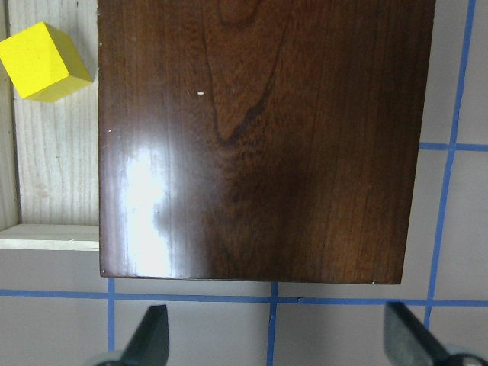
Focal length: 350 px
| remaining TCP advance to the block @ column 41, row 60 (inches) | 6.3 |
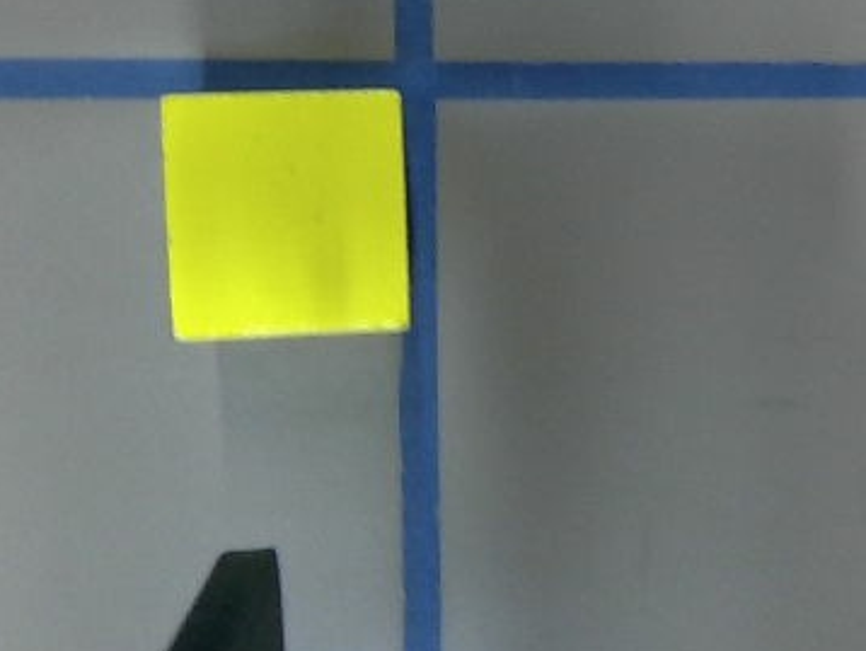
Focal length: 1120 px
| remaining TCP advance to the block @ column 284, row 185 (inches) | 3.1 |
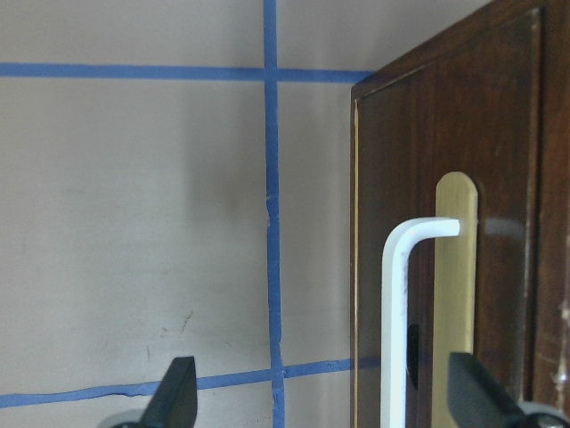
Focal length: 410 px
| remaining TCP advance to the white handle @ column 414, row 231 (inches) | 1.0 |
